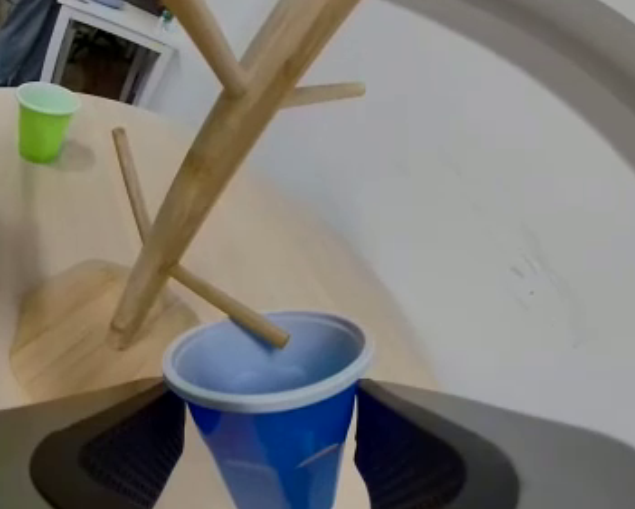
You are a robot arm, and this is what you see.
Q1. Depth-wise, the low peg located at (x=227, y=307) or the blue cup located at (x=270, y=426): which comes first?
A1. the blue cup

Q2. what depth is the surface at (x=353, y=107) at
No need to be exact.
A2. 747 mm

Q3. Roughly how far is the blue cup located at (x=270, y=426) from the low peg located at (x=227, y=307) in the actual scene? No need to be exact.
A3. 62 mm

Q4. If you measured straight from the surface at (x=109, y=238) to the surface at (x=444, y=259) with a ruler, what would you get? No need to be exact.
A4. 632 mm

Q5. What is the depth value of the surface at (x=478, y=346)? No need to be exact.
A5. 563 mm

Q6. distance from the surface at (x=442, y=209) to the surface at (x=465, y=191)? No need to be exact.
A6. 66 mm

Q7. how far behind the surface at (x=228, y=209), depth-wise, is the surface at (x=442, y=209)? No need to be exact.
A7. 188 mm

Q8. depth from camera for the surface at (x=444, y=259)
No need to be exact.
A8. 614 mm

